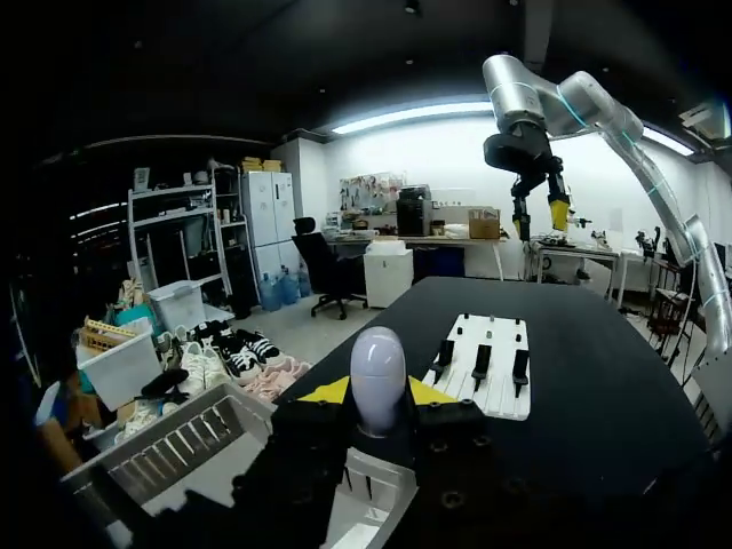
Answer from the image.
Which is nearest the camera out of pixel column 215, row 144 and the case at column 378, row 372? The case at column 378, row 372 is in front.
